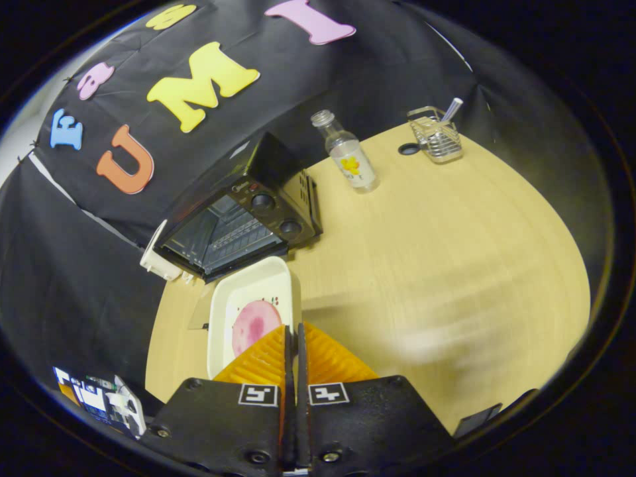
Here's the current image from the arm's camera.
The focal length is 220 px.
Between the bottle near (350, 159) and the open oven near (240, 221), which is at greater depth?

open oven

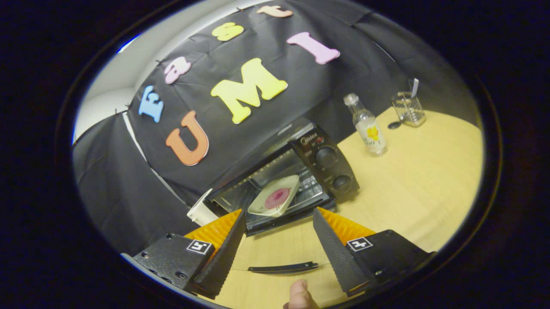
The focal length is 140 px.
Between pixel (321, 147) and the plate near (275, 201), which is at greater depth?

plate near (275, 201)

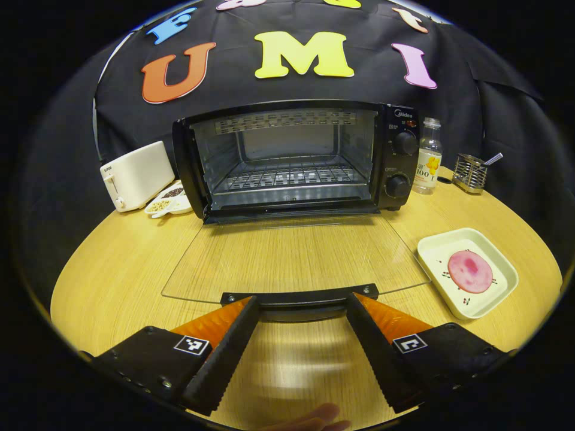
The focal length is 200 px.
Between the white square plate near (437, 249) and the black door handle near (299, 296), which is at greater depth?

white square plate

